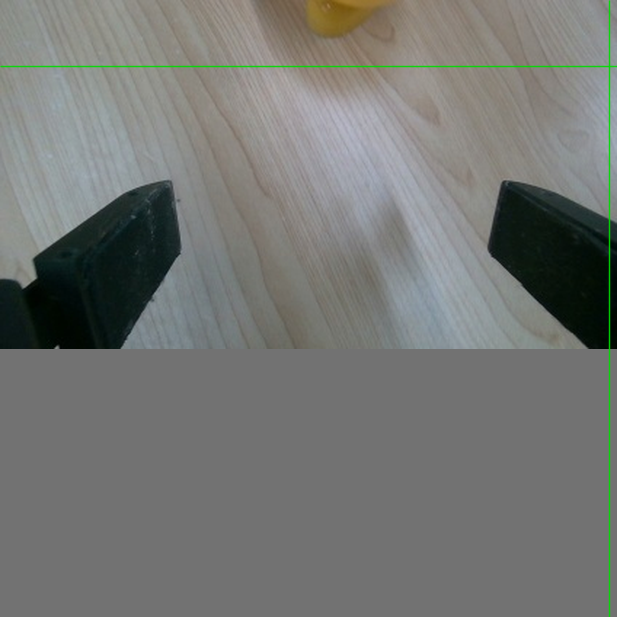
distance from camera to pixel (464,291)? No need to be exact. Roughly 15 cm from the viewpoint.
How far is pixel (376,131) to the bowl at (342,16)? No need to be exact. They're about 6 cm apart.
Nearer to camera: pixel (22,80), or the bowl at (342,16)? Looks like the bowl at (342,16).
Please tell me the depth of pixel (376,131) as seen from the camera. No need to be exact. That's 16 cm.
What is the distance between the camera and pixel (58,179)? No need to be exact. I'd say 16 cm.
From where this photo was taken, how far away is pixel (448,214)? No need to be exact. It's 16 cm away.
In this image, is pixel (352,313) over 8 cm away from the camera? yes
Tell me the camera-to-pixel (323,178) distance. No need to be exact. 16 cm from the camera.
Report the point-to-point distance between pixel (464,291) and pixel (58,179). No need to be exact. 21 cm
